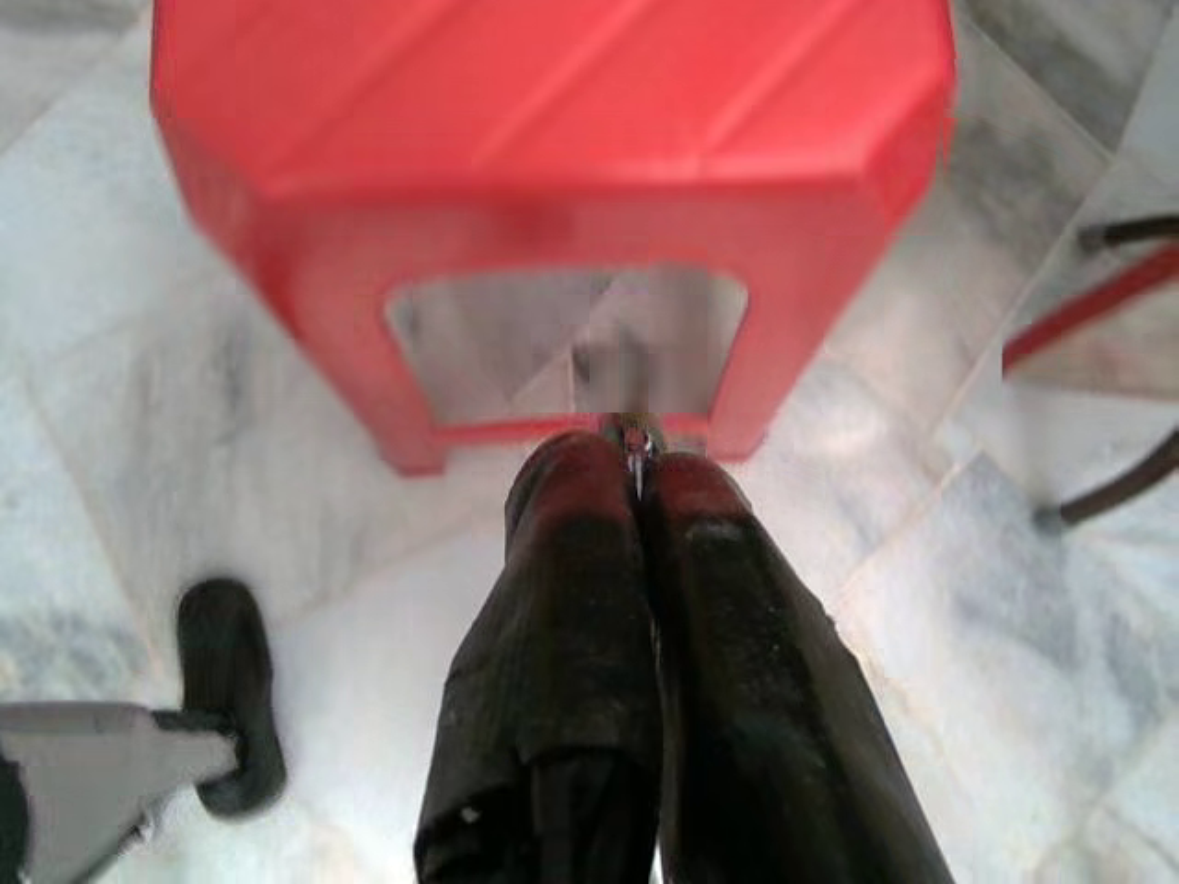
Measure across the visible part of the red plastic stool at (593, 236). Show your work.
Physical size ≈ 23.5 cm
Edge pixels: (212, 236), (888, 236)
Size in pixels = 888 - 212 = 676 px
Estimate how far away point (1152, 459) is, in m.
0.547
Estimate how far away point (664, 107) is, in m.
0.231
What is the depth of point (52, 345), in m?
0.677
